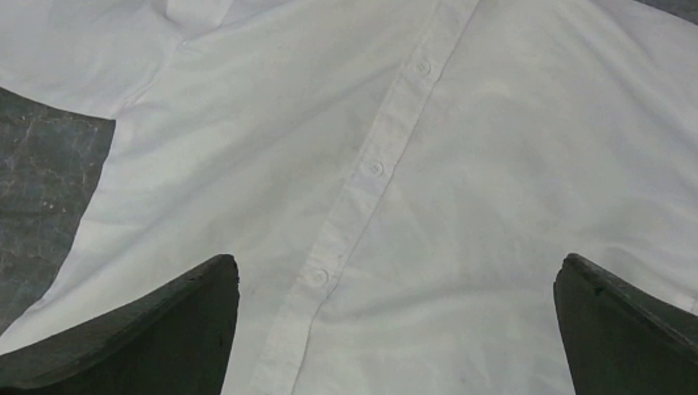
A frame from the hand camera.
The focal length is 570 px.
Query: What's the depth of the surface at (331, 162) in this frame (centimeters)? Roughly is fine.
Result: approx. 41 cm
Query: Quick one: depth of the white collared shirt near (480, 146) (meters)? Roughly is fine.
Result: approx. 0.38 m
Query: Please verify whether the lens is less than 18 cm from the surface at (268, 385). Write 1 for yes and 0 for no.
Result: 0
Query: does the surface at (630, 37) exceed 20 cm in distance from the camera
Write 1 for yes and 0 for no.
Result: 1
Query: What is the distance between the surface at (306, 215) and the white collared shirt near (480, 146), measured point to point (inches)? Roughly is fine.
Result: approx. 5 in
